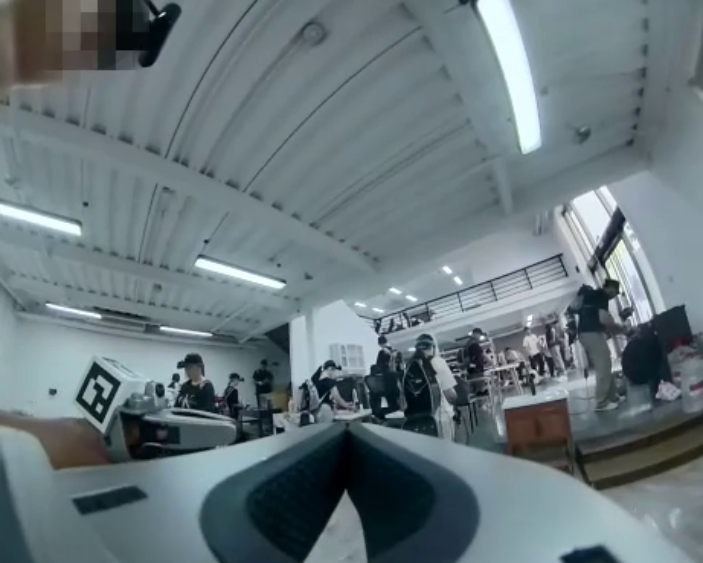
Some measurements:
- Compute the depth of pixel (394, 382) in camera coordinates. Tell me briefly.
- 3.24 m.
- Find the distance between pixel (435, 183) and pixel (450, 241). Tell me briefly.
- Straight line: 1.00 m.
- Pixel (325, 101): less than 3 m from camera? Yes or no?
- Yes
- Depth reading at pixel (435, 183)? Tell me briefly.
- It's roughly 2.34 m from the lens.
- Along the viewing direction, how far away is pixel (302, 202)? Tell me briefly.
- 2.33 m.
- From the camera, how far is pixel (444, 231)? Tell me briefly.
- About 3.12 m.
